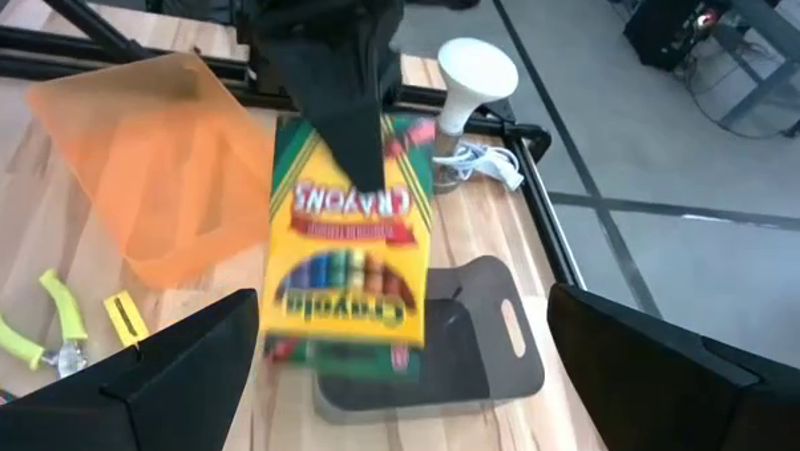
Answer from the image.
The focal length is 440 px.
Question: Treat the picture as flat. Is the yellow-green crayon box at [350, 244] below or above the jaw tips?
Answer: Above.

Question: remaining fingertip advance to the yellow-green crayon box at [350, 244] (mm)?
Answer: 75

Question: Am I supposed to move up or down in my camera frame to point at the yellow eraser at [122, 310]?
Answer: down

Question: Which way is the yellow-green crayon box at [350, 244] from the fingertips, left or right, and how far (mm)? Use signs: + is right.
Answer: -20

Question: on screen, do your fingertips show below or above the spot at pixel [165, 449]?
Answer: Above.

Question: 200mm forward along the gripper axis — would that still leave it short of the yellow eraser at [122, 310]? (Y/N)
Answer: Y.

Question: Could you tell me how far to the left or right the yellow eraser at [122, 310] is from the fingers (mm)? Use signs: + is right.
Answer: -235

